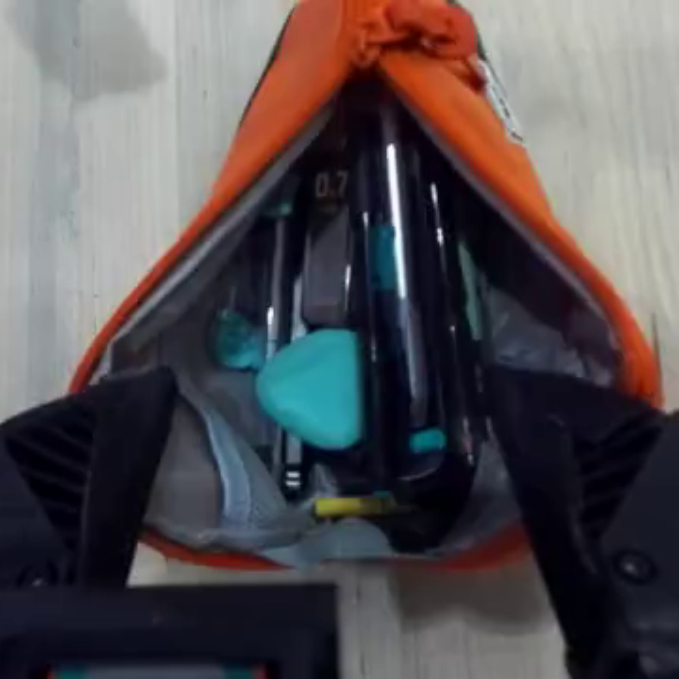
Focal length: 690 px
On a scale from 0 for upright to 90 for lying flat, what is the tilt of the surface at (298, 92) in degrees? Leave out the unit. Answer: 44
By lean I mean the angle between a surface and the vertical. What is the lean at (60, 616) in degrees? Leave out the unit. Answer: 34
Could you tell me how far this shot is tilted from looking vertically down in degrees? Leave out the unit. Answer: 11
